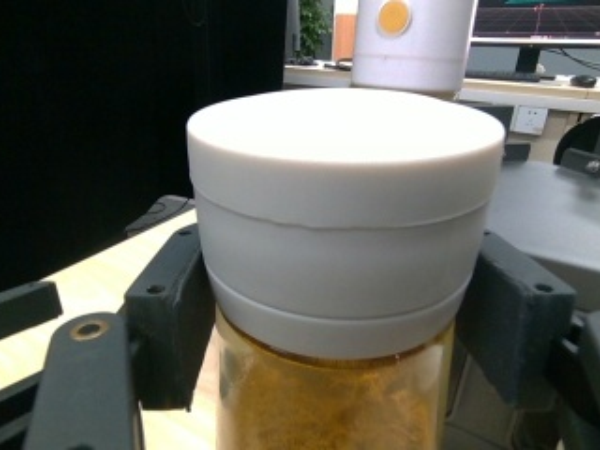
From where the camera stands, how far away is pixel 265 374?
0.078 m

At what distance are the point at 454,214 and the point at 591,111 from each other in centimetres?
156.5

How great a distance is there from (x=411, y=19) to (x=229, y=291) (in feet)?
0.547

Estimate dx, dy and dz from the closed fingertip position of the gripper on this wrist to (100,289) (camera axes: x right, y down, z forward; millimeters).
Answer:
(-196, 55, 270)

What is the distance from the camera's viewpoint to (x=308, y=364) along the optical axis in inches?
2.92

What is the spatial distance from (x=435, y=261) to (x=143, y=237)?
18.56 inches

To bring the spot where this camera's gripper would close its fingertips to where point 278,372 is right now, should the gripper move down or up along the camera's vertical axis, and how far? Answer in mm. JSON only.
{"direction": "down", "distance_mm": 21}

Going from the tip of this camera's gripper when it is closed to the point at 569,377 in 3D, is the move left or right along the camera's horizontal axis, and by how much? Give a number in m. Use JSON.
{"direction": "right", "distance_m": 0.039}

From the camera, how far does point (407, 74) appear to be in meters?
0.196

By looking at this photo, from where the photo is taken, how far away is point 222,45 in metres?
1.523

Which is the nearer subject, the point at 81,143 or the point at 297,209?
the point at 297,209

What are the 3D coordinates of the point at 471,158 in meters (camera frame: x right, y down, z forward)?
(0.026, -0.010, 0.063)

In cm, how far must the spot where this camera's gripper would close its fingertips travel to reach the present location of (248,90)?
154.5

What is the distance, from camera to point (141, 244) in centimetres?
47.3

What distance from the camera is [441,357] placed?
0.083 metres

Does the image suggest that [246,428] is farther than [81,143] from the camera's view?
No

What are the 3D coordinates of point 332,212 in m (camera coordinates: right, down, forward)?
(0.005, -0.002, 0.061)

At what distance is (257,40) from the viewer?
1478mm

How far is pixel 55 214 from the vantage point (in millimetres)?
1358

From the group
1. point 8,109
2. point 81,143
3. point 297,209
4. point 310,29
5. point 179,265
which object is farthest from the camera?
point 310,29

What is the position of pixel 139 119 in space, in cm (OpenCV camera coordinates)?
(-61.5, -40.6, 155.4)

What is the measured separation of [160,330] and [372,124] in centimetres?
5.3

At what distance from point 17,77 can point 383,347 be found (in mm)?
1395

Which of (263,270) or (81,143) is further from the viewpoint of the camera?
(81,143)

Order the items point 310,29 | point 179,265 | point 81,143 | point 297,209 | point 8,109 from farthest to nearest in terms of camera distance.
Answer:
point 310,29
point 81,143
point 8,109
point 179,265
point 297,209

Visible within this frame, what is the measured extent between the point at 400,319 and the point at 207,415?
9.05 inches

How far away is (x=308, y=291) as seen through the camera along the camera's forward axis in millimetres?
68
